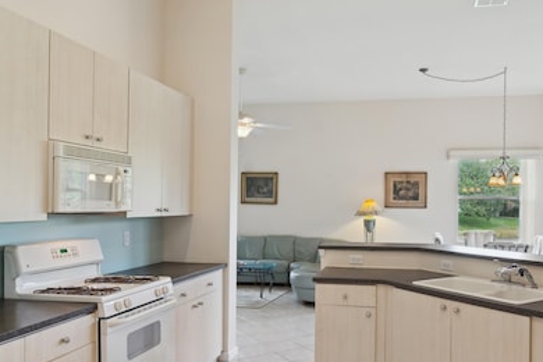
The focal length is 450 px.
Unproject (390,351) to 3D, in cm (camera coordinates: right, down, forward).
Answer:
(83, 119, 301)

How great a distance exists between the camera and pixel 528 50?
4918 millimetres

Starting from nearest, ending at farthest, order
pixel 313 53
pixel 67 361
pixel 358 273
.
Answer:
pixel 67 361 < pixel 358 273 < pixel 313 53

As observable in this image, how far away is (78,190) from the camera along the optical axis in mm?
2756

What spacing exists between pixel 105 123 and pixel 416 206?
5516mm

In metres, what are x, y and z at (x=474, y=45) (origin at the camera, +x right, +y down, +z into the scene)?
(2.24, -1.49, 4.84)

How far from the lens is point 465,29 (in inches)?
175

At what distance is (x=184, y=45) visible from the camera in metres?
4.16

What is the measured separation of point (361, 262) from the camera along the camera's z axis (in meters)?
3.63

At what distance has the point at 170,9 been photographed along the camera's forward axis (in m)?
4.21

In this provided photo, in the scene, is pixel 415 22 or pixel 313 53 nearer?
pixel 415 22

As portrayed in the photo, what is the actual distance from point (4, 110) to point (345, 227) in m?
5.94

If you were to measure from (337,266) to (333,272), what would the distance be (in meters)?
0.27

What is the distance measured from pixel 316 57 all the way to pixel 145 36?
7.43 ft

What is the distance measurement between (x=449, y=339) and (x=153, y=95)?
268 cm

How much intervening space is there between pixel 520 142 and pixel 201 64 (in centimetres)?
537

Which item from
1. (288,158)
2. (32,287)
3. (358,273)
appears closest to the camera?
(32,287)

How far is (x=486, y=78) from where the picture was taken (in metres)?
6.09

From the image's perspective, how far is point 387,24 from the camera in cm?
445

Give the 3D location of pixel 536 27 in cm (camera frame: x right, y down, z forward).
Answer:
(261, -151, 428)

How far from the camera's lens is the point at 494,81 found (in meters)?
6.21

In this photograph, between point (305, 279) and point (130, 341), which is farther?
point (305, 279)

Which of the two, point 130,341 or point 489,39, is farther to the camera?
point 489,39
